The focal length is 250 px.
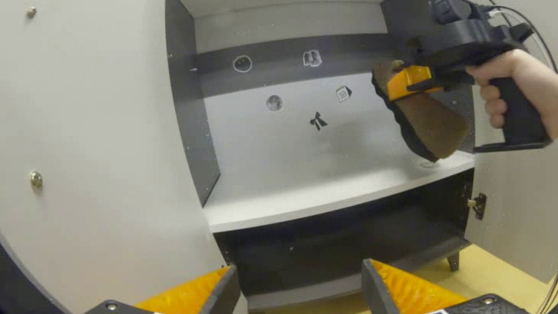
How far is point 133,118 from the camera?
18.3cm

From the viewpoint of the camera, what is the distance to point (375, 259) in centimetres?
41.0

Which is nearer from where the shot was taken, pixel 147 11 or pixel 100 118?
pixel 100 118

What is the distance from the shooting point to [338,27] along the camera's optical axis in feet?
1.755

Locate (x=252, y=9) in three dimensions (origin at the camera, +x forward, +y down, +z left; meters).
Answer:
(0.511, -0.418, 0.074)

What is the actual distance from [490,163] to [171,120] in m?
0.490

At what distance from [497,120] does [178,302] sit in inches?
10.16

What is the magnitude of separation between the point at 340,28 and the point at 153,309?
0.679 metres

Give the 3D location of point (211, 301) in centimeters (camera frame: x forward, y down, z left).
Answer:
(9.8, 8.1, 3.4)

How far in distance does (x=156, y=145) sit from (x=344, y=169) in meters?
0.342

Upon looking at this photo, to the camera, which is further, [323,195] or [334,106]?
[334,106]

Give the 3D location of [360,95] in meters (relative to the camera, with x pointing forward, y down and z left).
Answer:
(0.580, -0.176, -0.206)

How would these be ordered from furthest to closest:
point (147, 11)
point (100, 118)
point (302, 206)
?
1. point (302, 206)
2. point (147, 11)
3. point (100, 118)

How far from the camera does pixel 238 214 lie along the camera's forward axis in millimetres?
336

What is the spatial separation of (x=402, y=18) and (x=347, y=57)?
196 millimetres

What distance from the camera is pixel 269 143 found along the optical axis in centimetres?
59.5

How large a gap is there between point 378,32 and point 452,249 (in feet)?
2.040

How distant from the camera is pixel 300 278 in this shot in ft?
1.334

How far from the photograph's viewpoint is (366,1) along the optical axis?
51.7 centimetres

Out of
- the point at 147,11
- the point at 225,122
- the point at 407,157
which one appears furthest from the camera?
the point at 225,122

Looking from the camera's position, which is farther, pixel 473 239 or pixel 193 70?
pixel 193 70

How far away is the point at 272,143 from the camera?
0.595 metres

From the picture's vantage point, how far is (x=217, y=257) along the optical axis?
1.044 ft
